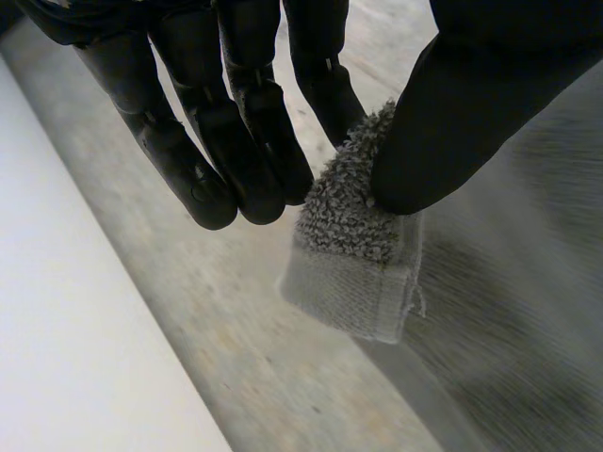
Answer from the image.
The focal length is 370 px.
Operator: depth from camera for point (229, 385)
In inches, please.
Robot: 19.8 inches.
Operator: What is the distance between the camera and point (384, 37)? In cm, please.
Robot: 55.5 centimetres.
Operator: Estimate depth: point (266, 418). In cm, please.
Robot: 47.4 centimetres.
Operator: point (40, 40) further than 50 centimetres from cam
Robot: Yep.
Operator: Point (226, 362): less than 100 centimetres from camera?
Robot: Yep.
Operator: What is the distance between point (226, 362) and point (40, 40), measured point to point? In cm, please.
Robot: 91.6 centimetres.
